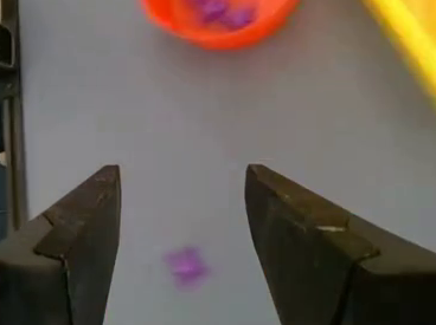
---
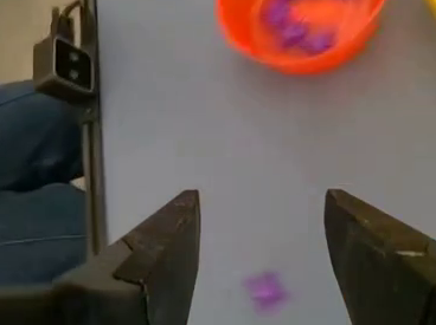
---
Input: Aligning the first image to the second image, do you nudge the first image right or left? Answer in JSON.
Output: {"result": "right"}
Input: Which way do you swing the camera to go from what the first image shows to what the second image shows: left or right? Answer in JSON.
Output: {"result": "left"}
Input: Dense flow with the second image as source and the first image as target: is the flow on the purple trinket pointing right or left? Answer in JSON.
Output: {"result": "left"}
